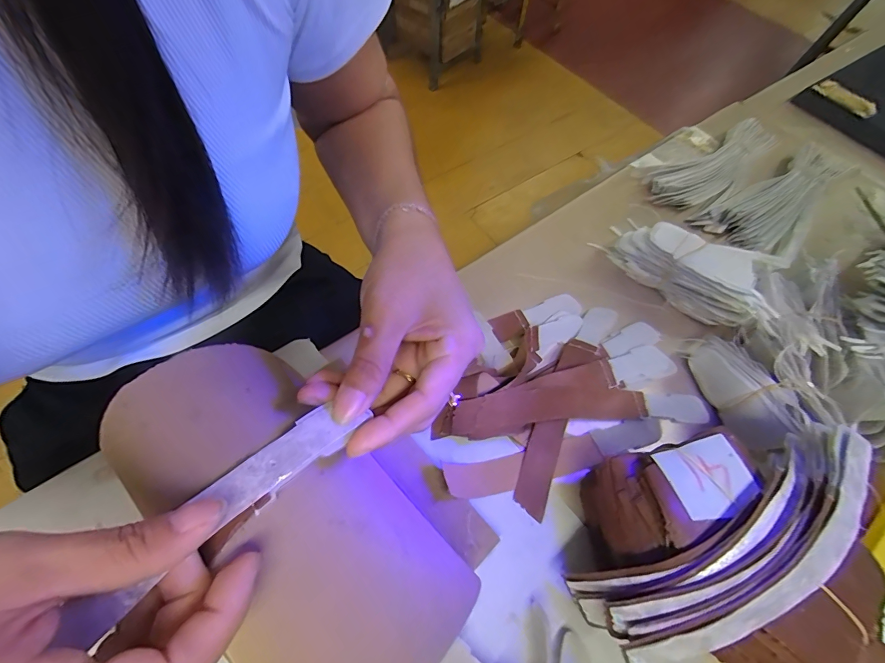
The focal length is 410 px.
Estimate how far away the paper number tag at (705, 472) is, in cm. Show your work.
Edge pixels: (688, 442), (734, 514)
Physical span ~ 5.0 cm
Span in pixels = sqrt((734 - 688)**2 + (514 - 442)**2) = 85 px
Depth = focal length * physical span / span in pixels = 410 * 5.0 / 85 = 24.1 cm
